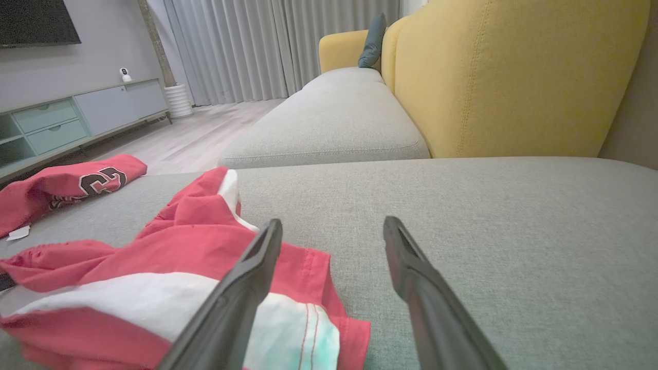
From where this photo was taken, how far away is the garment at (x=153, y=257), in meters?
about 0.153 meters

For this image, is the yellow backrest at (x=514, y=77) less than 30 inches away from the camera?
yes

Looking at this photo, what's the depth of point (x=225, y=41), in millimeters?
about 3416 millimeters

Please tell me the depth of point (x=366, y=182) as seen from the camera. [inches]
about 13.5 inches

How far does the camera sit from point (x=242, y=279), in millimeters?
about 78 millimeters

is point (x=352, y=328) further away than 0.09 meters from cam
yes

